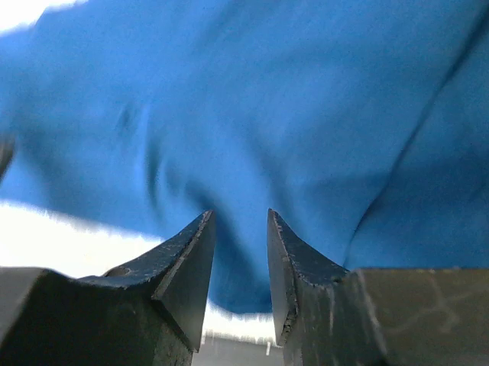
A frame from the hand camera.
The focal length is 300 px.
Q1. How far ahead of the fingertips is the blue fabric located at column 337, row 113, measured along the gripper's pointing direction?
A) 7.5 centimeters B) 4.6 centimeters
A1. B

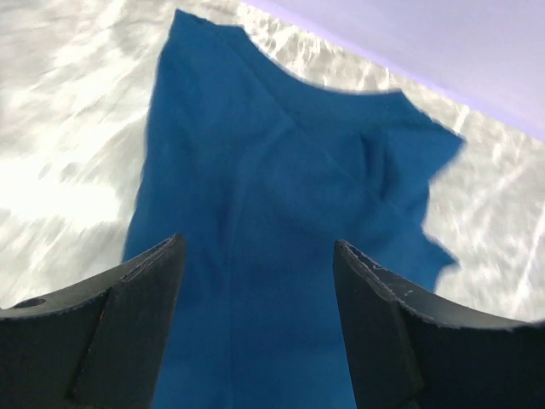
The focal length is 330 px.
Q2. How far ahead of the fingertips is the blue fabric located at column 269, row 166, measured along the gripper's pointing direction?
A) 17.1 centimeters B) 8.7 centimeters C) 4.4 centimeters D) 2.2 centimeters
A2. B

